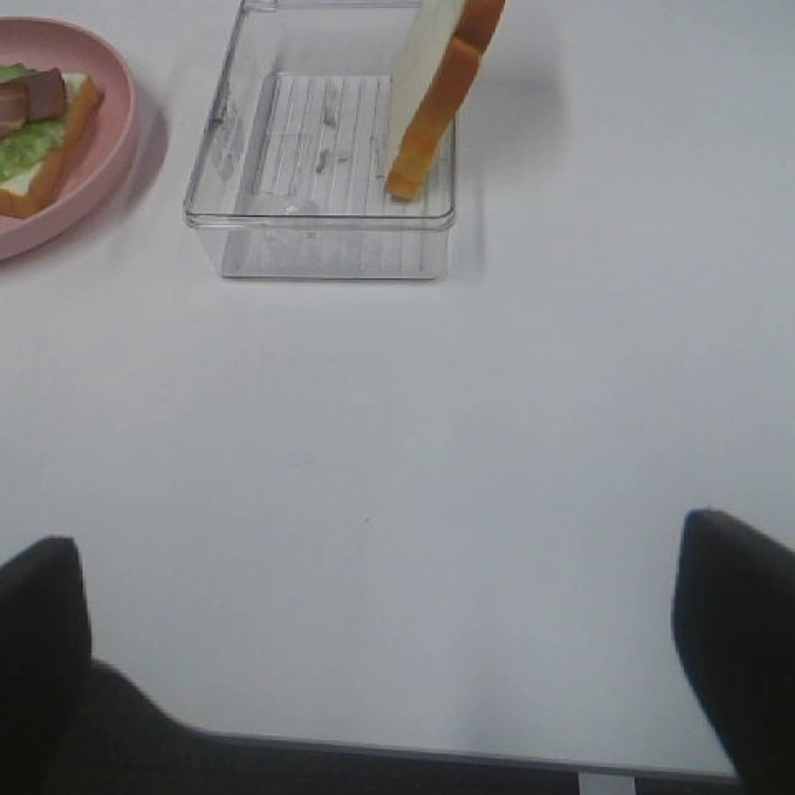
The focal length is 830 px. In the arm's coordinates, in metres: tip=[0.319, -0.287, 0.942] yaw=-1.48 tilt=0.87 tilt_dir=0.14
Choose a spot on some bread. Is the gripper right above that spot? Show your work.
Bread: at (452, 32)
Going straight down, the gripper lands at: (390, 728)
Gap right in the image ≈ 0.036 m
Gap up in the image ≈ 0.281 m
Image right, in the arm's axes = (cos(yaw), sin(yaw)) = (cos(-1.48), sin(-1.48)) = (0.091, -0.996)
Image up, in the arm's axes = (-sin(yaw), cos(yaw)) = (0.996, 0.091)
Move = gap right · image right + gap up · image up = 0.036 · (0.091, -0.996) + 0.281 · (0.996, 0.091) = (0.283, -0.010) m
Target = tip + move = (0.319, -0.287) + (0.283, -0.010) = (0.602, -0.297) m
Distance to move = √(0.283² + (-0.010)²) = 0.283 m
Lined up (within 0.02 m)? 0.283 ≥ 0.02, so no
